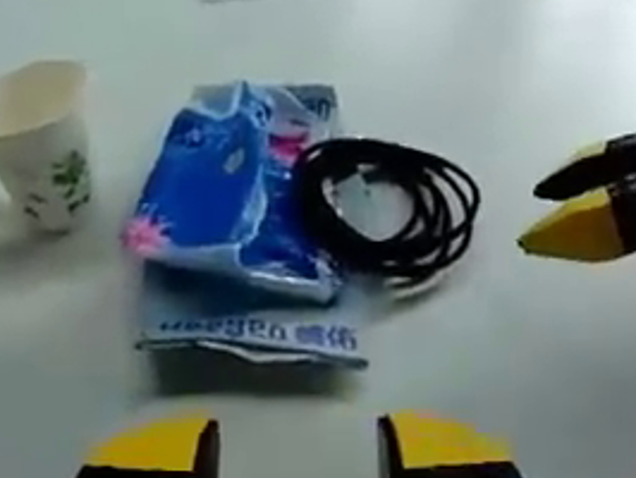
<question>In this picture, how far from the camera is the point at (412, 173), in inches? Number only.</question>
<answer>12.4</answer>
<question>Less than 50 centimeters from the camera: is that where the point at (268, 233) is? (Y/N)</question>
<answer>Y</answer>
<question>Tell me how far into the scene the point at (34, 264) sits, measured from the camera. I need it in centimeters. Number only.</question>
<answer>25.0</answer>
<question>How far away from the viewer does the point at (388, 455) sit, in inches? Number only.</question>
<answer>4.0</answer>
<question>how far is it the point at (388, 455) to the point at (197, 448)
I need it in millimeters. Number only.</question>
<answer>40</answer>
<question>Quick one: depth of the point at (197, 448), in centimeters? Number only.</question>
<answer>9.2</answer>
